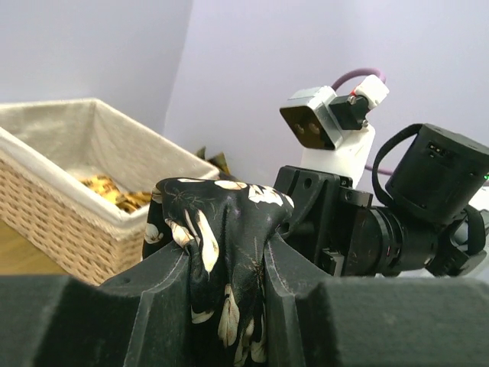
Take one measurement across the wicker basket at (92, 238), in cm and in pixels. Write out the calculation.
Physical size ≈ 32.0 cm
Opposite edges: (44, 252), (124, 114)
Size in pixels = √((124 - 44)² + (252 - 114)²) = 160 px
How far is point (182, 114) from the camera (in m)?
0.951
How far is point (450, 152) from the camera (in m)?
0.199
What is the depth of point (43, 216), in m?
0.471
